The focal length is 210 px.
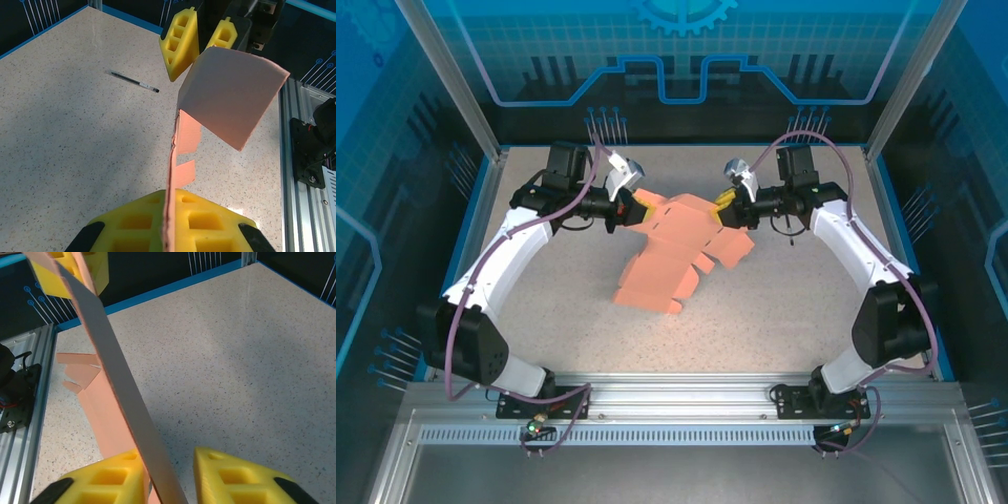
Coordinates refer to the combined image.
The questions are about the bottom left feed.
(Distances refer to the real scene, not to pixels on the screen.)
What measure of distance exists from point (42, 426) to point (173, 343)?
35.2 cm

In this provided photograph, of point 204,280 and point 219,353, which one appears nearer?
point 219,353

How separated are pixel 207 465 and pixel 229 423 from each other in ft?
0.982

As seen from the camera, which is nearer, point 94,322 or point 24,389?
point 94,322

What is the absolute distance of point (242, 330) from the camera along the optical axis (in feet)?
1.602

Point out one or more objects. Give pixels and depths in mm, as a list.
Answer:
- card (113,372): 75 mm

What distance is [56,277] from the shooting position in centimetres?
13.6

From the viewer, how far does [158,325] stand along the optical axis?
574 mm

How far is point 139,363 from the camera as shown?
1.624 feet

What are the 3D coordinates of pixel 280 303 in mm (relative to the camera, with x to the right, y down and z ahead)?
(285, -197, 521)

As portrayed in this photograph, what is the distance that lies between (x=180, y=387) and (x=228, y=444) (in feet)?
0.482

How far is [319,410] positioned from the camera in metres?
0.333

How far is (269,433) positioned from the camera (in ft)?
1.076

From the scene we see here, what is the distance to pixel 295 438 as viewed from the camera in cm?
31.4

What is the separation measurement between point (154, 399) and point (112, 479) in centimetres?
34.6

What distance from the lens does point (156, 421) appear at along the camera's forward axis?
387 mm

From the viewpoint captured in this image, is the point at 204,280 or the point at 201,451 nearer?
the point at 201,451

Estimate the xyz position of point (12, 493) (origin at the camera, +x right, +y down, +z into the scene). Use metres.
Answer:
(-0.274, 0.199, 0.357)
